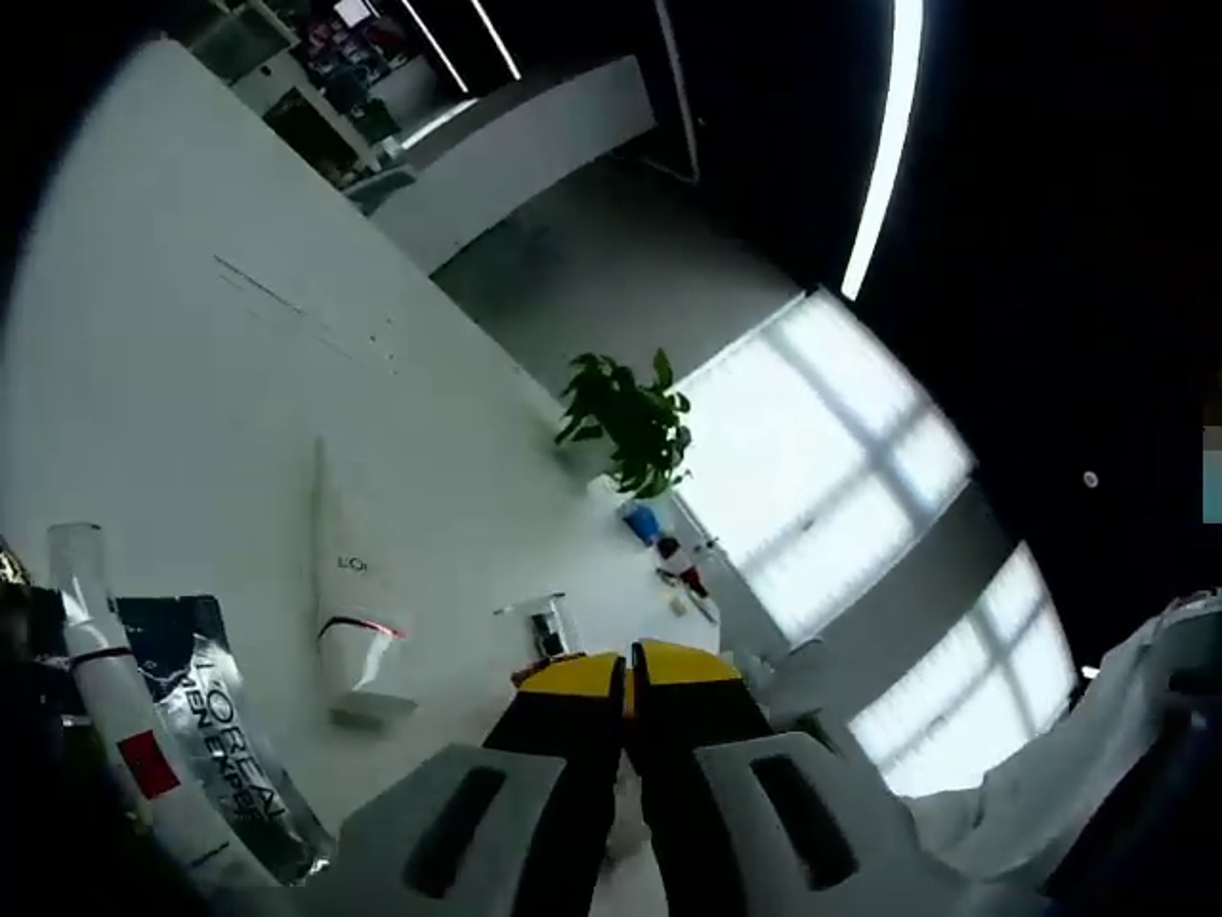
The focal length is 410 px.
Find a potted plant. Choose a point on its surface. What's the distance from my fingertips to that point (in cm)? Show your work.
Where the fingertips would meet: pixel (612, 613), depth ≈ 12.4 cm
Potted plant: pixel (625, 419), depth ≈ 93.4 cm
Ahead = object depth - fingertip depth = 93.4 - 12.4 = 81.0 cm
Right of the fingertips ≈ 1.5 cm
Down from the fingertips ≈ -13.8 cm
Distance = √(ahead² + right² + down²) = √(81.0² + 1.5² + (-13.8)²) = 82.2 cm
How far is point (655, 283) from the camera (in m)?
2.851
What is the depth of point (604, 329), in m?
2.834
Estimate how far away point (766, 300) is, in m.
2.632
